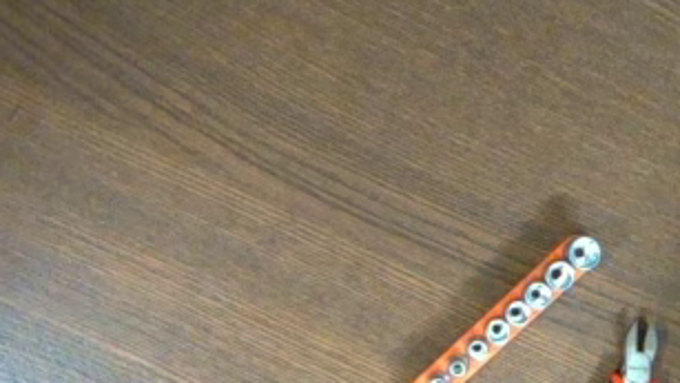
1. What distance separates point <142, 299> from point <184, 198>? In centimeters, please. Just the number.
5.3
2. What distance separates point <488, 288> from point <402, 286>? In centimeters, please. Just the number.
4.3
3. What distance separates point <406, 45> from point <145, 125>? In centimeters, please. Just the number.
13.6
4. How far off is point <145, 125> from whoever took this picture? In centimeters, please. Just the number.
38.1
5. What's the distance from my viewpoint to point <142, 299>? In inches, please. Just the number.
14.7
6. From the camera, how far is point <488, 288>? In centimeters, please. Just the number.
35.7
